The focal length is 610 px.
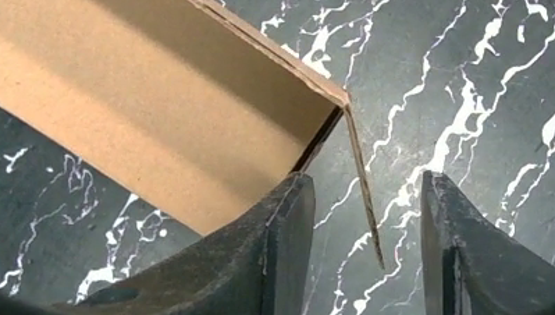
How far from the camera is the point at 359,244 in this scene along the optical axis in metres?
0.368

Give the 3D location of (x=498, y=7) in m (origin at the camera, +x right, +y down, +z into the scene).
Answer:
(0.143, -0.097, 0.370)

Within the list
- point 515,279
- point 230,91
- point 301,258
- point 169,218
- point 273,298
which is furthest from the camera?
point 169,218

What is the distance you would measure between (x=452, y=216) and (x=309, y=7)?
11.20 inches

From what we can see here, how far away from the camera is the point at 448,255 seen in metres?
0.091

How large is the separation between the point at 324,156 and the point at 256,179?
0.601 feet

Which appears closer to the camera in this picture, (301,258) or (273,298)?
(273,298)

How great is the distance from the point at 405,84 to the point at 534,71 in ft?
0.288

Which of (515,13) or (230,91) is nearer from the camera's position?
(230,91)

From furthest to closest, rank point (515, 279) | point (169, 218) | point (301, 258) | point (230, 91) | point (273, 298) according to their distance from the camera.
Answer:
1. point (169, 218)
2. point (230, 91)
3. point (301, 258)
4. point (273, 298)
5. point (515, 279)

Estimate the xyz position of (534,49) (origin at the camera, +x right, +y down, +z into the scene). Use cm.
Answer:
(16.8, -7.0, 36.9)

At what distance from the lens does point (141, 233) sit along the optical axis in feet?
1.214

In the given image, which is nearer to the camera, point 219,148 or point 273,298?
point 273,298

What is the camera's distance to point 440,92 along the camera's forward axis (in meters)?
0.370

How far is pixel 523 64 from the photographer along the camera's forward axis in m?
0.369

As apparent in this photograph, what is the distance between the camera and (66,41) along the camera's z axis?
191 mm

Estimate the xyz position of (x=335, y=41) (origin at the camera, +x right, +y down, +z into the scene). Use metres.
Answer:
(0.036, -0.072, 0.371)

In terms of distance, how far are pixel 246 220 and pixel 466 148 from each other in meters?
0.285

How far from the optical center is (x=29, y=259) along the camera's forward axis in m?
0.370

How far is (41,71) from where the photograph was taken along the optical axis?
19.1 cm

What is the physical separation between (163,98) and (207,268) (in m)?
0.107

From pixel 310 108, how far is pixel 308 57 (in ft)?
0.622

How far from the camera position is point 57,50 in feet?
0.627
